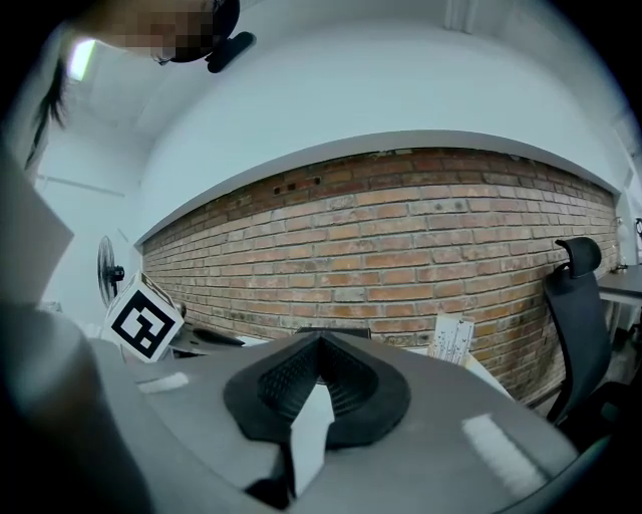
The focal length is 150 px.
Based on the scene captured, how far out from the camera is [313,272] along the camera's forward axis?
59.9cm

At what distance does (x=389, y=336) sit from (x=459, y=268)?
363 millimetres

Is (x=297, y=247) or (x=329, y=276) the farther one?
(x=297, y=247)

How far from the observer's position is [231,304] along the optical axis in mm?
736

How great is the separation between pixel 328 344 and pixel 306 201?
1.984 feet

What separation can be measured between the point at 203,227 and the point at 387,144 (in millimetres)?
1102

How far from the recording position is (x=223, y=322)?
759 millimetres

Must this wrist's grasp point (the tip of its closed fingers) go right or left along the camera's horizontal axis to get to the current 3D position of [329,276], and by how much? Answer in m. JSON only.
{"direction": "right", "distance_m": 0.044}

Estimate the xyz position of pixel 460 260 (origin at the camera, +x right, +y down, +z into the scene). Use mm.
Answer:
(513, 13, 435)

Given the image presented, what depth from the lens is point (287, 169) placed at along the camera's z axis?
59.1 centimetres

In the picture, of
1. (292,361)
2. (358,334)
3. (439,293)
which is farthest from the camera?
(439,293)

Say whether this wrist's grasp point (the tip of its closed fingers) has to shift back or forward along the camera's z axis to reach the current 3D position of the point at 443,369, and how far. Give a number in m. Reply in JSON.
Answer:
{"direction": "back", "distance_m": 0.057}

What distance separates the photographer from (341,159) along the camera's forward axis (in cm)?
57.6

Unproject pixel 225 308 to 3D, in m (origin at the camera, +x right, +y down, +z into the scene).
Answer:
(-0.535, 0.292, 0.752)

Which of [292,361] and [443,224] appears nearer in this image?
[292,361]

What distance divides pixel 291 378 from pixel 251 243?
71.9 centimetres

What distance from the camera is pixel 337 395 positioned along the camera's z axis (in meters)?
0.080

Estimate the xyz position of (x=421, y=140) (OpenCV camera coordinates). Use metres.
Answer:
(0.365, -0.420, 0.403)

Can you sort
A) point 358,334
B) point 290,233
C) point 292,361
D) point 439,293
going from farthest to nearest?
point 290,233 → point 439,293 → point 358,334 → point 292,361

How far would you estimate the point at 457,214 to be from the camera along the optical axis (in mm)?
441

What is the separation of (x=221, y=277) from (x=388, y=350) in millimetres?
914

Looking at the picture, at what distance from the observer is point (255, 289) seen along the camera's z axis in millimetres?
685

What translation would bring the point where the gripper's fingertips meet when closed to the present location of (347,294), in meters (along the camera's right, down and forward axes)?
(0.110, 0.089, 0.449)

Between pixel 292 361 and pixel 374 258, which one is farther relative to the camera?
pixel 374 258

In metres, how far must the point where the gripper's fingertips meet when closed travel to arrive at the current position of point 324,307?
0.496

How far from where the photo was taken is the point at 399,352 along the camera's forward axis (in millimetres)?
75

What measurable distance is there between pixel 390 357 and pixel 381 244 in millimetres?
503
